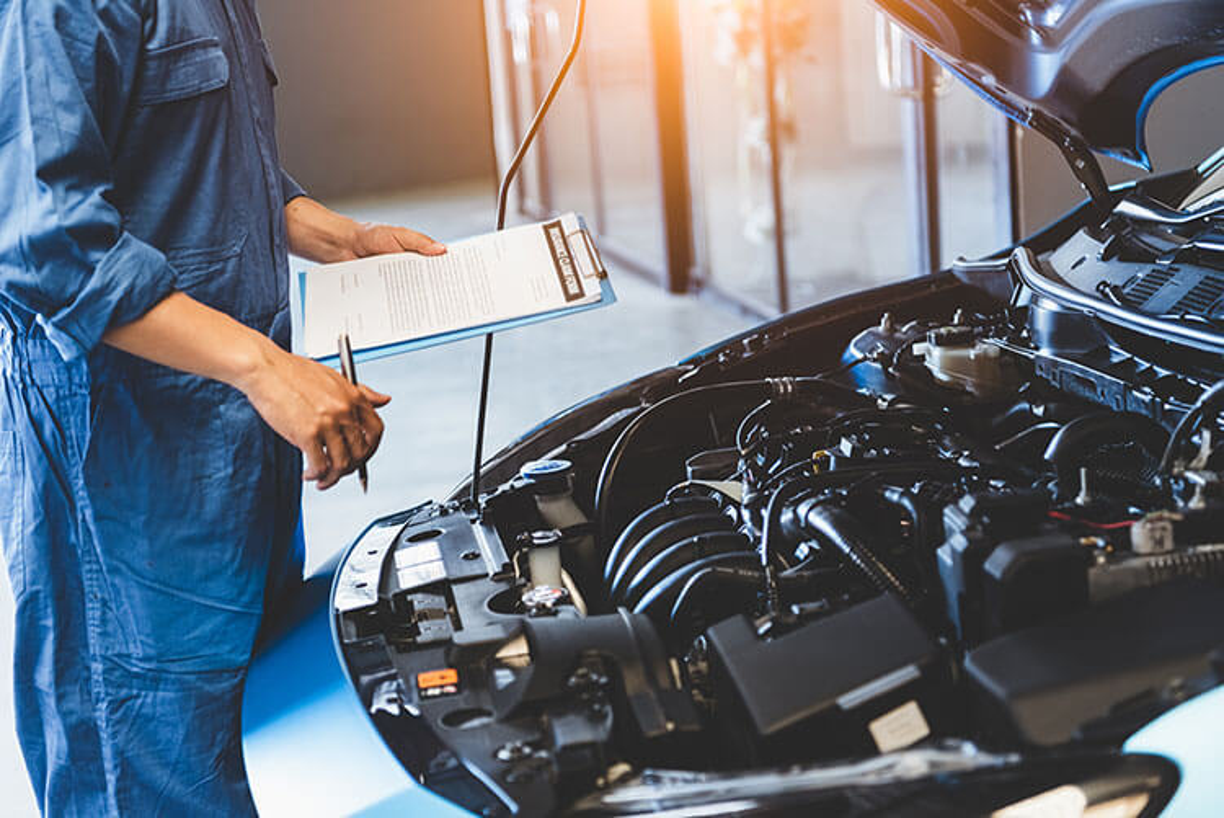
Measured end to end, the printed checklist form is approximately 0.3 metres.
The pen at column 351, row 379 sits 1.7 metres from the camera.
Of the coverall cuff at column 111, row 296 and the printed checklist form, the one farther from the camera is the printed checklist form.
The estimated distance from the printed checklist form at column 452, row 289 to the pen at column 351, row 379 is 0.2 metres.
